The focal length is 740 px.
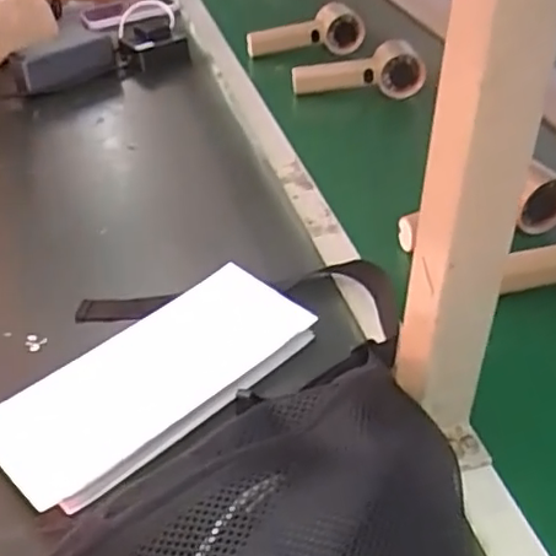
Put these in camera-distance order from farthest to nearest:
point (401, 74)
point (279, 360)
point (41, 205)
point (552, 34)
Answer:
point (401, 74), point (41, 205), point (279, 360), point (552, 34)

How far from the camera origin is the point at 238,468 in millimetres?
386

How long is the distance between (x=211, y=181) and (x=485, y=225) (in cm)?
43.1

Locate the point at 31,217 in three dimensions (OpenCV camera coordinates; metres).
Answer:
(-0.267, -0.065, 0.794)

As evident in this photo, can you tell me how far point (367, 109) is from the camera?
91.8cm

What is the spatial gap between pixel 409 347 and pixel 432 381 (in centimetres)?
2.6

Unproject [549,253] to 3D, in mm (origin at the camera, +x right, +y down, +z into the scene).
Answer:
(216, -20, 600)

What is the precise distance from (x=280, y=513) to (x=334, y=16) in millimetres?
803

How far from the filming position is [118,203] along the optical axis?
78.9 centimetres

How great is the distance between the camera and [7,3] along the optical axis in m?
1.017

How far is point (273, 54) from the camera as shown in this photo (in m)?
1.013

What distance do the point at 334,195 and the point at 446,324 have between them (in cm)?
46.6

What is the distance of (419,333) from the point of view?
0.463 metres

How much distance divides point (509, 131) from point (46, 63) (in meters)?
0.686

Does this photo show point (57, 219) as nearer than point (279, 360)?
No

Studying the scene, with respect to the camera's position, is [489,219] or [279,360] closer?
[489,219]

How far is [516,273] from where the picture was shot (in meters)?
0.597

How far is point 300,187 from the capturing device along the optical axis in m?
0.739

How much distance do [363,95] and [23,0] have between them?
49.8 centimetres

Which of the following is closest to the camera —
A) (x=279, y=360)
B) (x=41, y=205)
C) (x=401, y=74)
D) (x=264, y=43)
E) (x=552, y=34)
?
(x=552, y=34)

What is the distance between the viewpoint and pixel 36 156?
78.9 centimetres

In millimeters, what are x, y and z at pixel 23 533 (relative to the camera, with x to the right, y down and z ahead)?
(-155, 156, 451)

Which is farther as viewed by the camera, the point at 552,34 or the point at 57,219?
the point at 57,219
